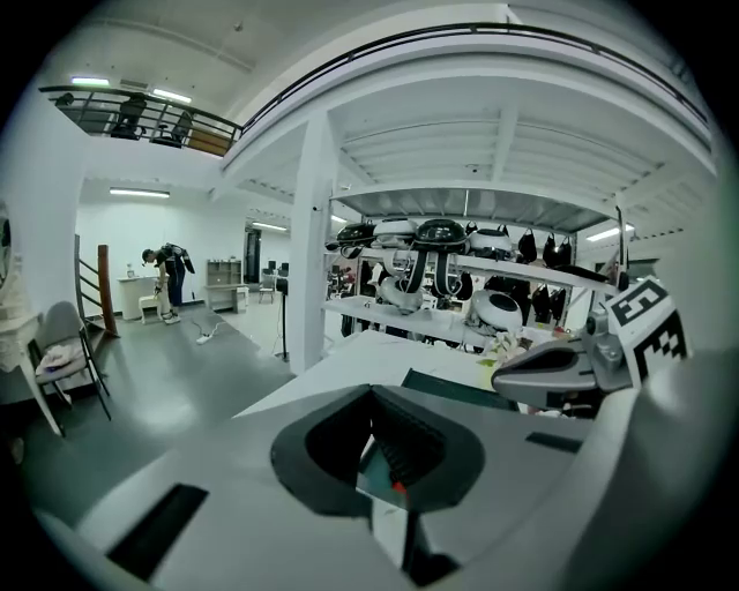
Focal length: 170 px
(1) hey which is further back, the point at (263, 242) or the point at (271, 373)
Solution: point at (263, 242)
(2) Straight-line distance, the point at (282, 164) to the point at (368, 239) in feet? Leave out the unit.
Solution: 7.0
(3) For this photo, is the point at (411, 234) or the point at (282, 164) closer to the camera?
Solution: point at (411, 234)
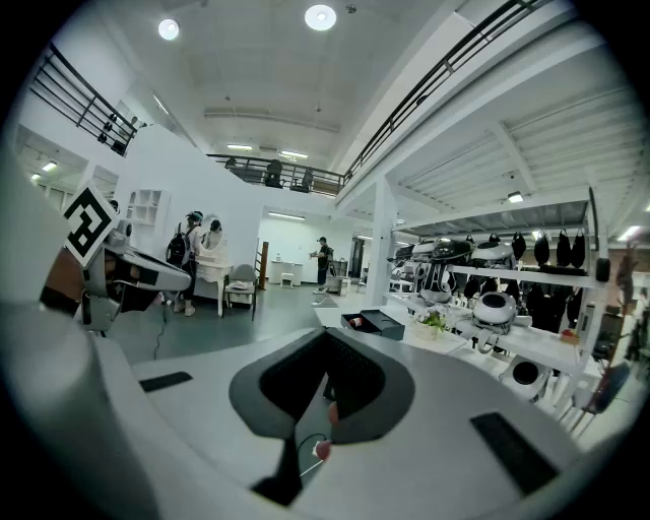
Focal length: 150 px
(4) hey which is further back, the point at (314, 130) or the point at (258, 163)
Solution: point at (314, 130)
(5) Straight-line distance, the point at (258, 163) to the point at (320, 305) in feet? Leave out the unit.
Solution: 15.7
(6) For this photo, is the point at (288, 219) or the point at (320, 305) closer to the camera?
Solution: point at (320, 305)
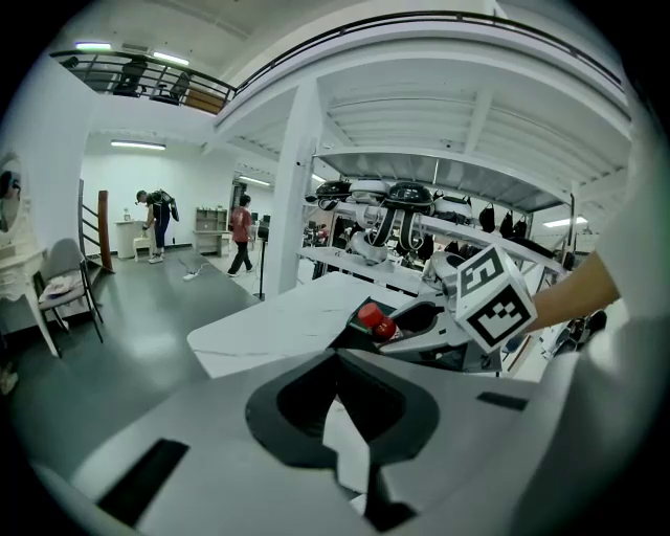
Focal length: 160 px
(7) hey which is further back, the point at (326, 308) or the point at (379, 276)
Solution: point at (379, 276)
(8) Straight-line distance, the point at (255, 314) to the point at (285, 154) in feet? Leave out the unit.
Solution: 4.5
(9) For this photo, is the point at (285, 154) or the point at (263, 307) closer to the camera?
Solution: point at (263, 307)
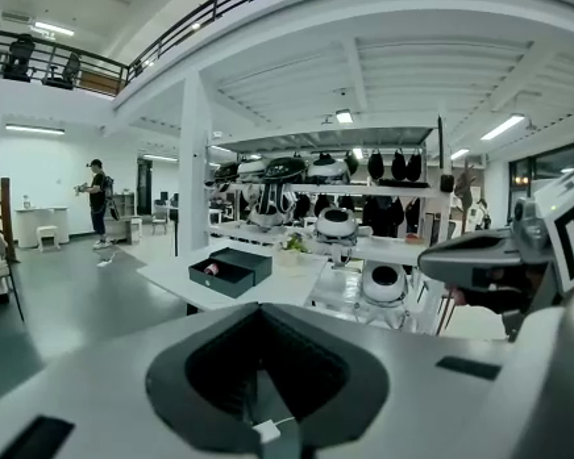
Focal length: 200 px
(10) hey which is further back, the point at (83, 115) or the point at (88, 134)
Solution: point at (88, 134)
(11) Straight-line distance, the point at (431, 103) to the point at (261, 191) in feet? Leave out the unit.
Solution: 10.0
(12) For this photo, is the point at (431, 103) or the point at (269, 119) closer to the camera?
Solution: point at (431, 103)
